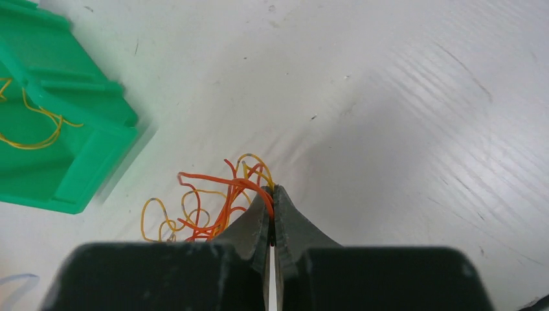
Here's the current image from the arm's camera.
[INFO] camera-to-spot at pixel 425,256 distance: 3.2 cm
[INFO] depth to the spot at pixel 221,26: 21.9 cm
[INFO] estimated depth of the spot at pixel 456,166: 17.5 cm
[INFO] depth of the spot at pixel 193,39: 23.0 cm
[INFO] distance the spot at pixel 318,239 to the spot at pixel 193,39: 20.9 cm
[INFO] camera range to the spot at pixel 50,128: 30.0 cm
[INFO] farther from camera (the spot at pixel 141,37 vs the spot at pixel 318,239): the spot at pixel 141,37
[INFO] 3D dist the spot at pixel 425,256 to the spot at pixel 221,26: 22.7 cm
